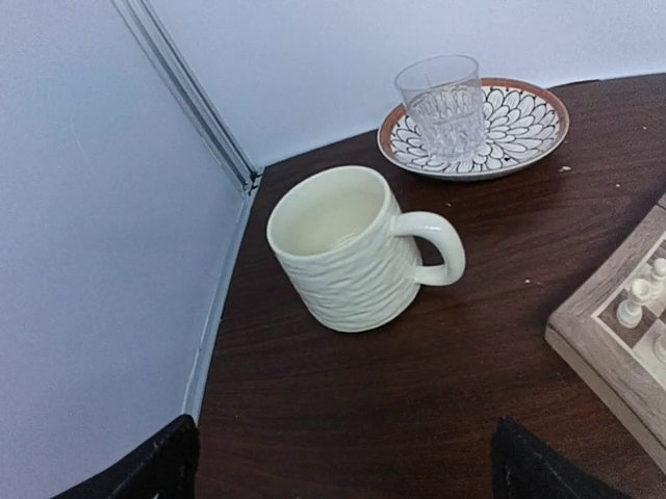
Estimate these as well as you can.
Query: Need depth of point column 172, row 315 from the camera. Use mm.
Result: The camera is 333 millimetres from point column 172, row 315.
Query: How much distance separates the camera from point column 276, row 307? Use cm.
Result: Estimated at 31.2 centimetres.
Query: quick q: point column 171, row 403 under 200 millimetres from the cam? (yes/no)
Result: No.
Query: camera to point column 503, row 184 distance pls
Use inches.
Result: Depth: 12.0 inches.
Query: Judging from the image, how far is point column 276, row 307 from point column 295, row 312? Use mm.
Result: approx 22 millimetres
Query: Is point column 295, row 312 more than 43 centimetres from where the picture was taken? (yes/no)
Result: No.
